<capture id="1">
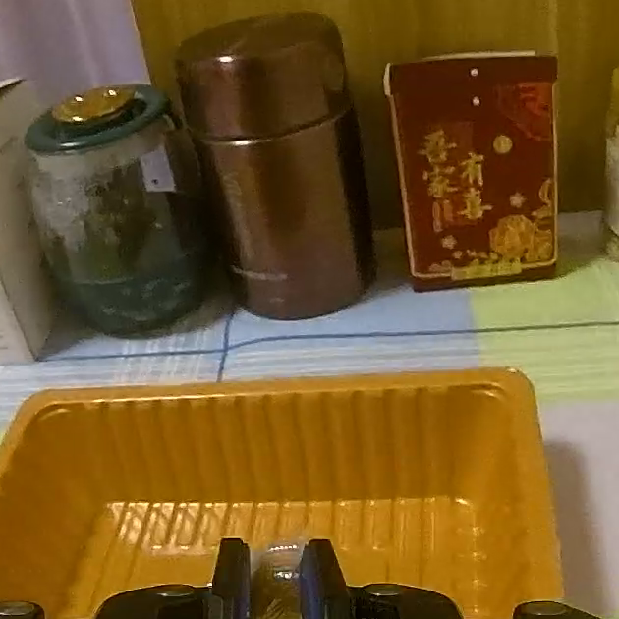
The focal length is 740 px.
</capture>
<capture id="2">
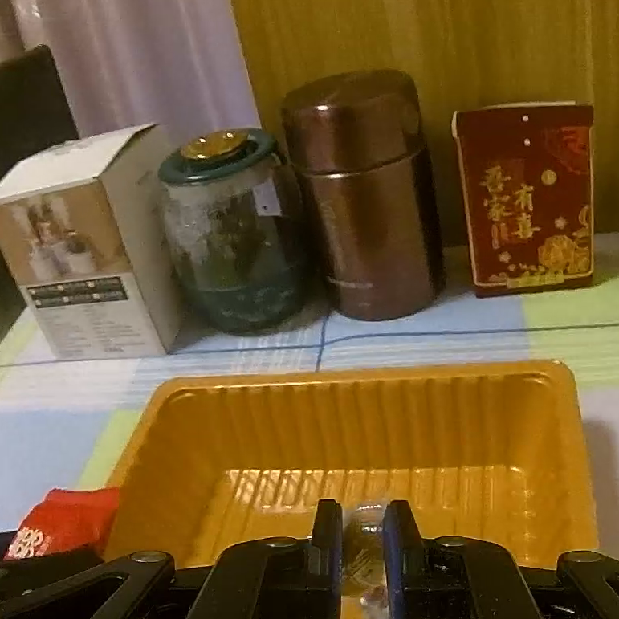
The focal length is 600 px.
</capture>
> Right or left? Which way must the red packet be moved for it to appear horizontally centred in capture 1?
left
